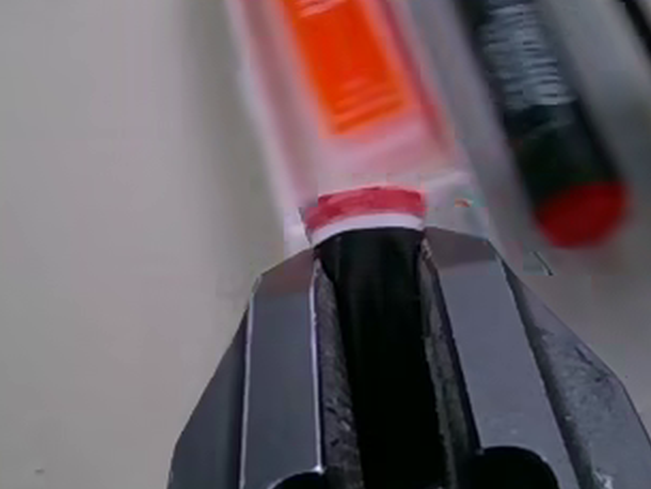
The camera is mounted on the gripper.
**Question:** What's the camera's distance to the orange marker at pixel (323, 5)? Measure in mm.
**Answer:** Approx. 196 mm.

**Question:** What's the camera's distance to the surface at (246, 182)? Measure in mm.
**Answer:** Approx. 196 mm.

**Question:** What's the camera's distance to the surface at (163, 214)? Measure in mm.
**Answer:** Approx. 197 mm.

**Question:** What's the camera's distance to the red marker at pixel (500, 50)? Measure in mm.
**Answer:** Approx. 174 mm.

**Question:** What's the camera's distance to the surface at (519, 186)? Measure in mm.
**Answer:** Approx. 175 mm.

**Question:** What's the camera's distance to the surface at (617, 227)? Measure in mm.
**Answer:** Approx. 166 mm.

